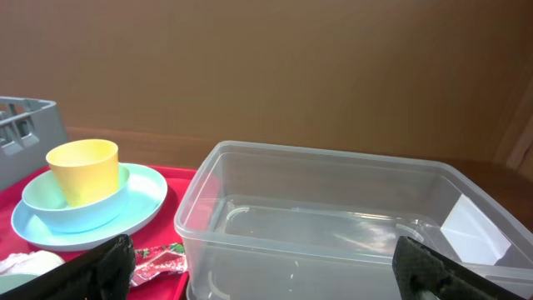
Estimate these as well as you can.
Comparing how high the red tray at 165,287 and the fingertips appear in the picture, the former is lower.
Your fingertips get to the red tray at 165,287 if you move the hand 10.0 cm to the left, 16.8 cm down and 11.5 cm forward.
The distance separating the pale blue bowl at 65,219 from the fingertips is 30.7 cm.
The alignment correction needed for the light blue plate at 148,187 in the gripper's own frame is 18.0 cm to the left and 15.6 cm down.
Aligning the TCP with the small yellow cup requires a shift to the left.
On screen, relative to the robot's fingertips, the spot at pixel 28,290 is lower.
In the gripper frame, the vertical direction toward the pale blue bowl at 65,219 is down.
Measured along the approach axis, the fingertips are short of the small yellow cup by 20.3 cm.
